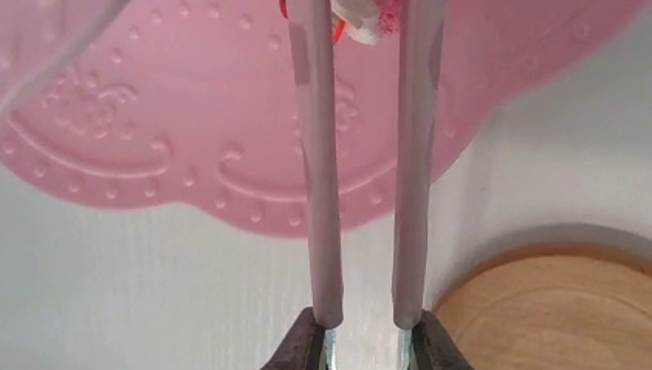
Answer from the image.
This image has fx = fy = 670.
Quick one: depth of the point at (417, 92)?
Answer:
approx. 102 mm
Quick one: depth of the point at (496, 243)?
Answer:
approx. 182 mm
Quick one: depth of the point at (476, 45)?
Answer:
approx. 159 mm
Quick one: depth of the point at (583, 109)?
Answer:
approx. 163 mm
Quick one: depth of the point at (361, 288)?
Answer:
approx. 203 mm
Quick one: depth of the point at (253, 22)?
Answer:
approx. 186 mm
